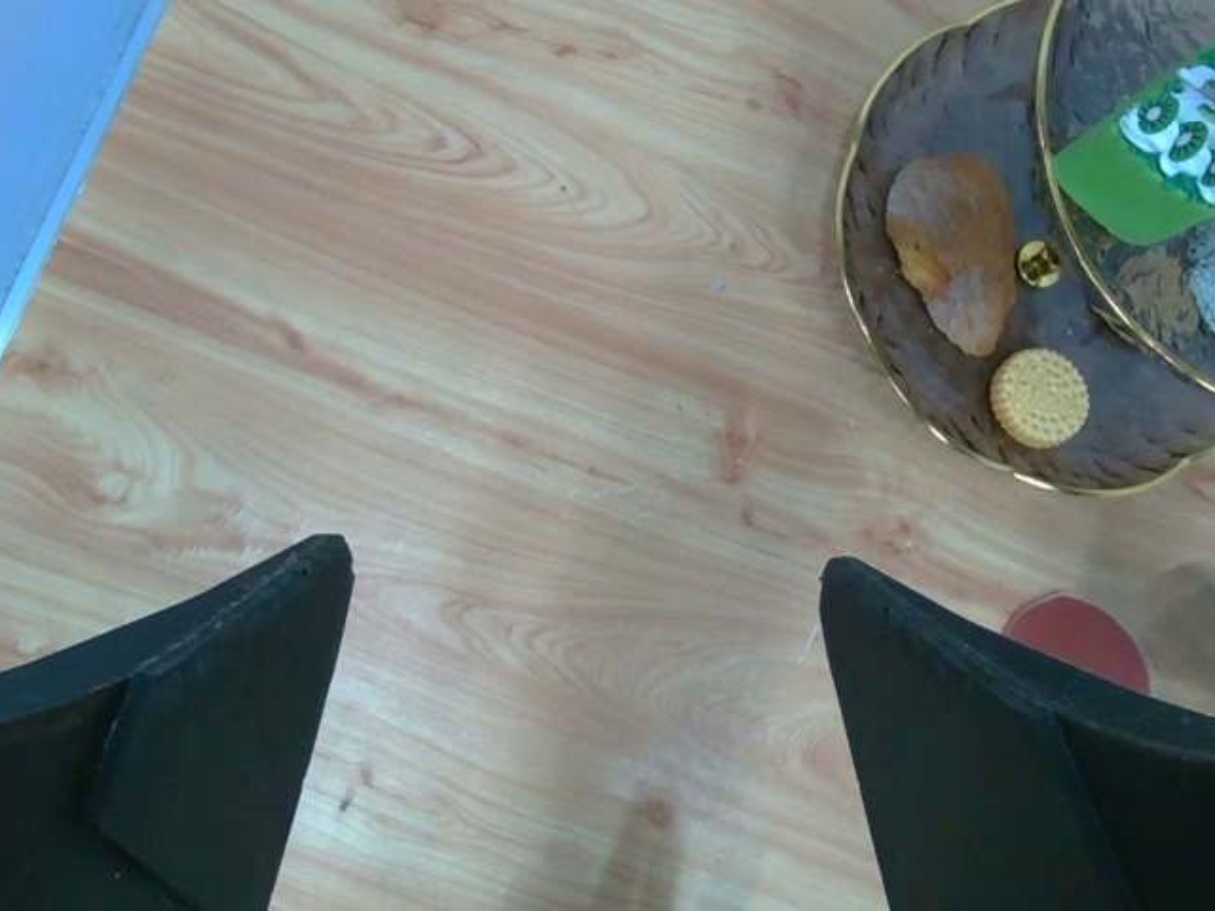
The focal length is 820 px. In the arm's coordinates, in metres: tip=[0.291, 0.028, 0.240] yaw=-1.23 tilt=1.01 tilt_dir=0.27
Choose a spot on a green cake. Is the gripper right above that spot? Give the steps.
Green cake: pixel (1151, 171)
Where the gripper would land: (534, 570)
Error right in the image ≈ 0.190 m
Error up in the image ≈ 0.131 m
Image right, in the arm's axes = (cos(yaw), sin(yaw)) = (cos(-1.23), sin(-1.23)) = (0.334, -0.942)
Image up, in the arm's axes = (-sin(yaw), cos(yaw)) = (0.942, 0.334)
Move = error right × image right + error up × image up = 0.190 × (0.334, -0.942) + 0.131 × (0.942, 0.334) = (0.187, -0.135) m
Goal = tip + move = (0.291, 0.028) + (0.187, -0.135) = (0.478, -0.107) m
Distance to move = √(0.187² + (-0.135)²) = 0.231 m
Lined up (within 0.02 m)? 0.231 ≥ 0.02, so no
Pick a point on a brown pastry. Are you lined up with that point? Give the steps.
Brown pastry: pixel (950, 213)
Where the gripper would land: (534, 570)
Error right in the image ≈ 0.189 m
Error up in the image ≈ 0.170 m
Image right, in the arm's axes = (cos(yaw), sin(yaw)) = (cos(-1.23), sin(-1.23)) = (0.334, -0.942)
Image up, in the arm's axes = (-sin(yaw), cos(yaw)) = (0.942, 0.334)
Move = error right × image right + error up × image up = 0.189 × (0.334, -0.942) + 0.170 × (0.942, 0.334) = (0.223, -0.121) m
Goal = tip + move = (0.291, 0.028) + (0.223, -0.121) = (0.514, -0.093) m
Distance to move = √(0.223² + (-0.121)²) = 0.254 m
Lined up (within 0.02 m)? 0.254 ≥ 0.02, so no
